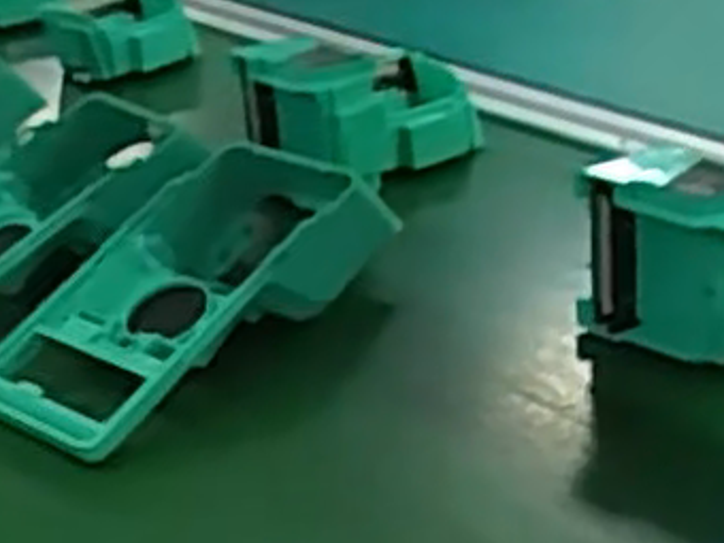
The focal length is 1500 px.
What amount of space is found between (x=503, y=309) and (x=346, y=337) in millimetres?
67

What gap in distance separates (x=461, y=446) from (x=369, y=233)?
12.5 centimetres

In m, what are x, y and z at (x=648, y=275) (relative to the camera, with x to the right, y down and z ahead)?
(0.112, 0.002, 0.586)

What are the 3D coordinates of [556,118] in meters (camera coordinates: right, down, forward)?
(0.105, -0.083, 0.806)

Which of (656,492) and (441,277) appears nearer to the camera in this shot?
(656,492)

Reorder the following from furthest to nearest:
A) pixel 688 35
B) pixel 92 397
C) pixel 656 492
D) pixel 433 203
pixel 688 35 → pixel 433 203 → pixel 92 397 → pixel 656 492

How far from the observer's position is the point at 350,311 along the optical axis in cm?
64.8

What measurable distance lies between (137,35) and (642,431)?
0.490 m

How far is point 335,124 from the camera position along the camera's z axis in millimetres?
710

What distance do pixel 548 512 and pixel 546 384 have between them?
0.226 feet

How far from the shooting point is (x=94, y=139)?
751mm

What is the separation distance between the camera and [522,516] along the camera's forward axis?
521mm

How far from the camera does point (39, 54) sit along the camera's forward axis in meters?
0.977

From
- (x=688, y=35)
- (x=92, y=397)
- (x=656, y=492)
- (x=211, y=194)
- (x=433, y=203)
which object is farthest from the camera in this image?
(x=688, y=35)

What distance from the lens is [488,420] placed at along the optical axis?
560 mm

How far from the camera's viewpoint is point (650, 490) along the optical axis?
52.6cm

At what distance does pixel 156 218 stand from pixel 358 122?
120 mm

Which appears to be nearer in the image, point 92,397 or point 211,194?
point 92,397

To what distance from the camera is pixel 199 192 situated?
657mm

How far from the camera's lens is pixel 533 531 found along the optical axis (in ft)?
1.695

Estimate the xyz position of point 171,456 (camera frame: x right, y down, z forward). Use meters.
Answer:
(-0.073, 0.070, 0.572)

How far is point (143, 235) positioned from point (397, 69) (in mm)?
214

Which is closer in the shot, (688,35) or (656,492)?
(656,492)
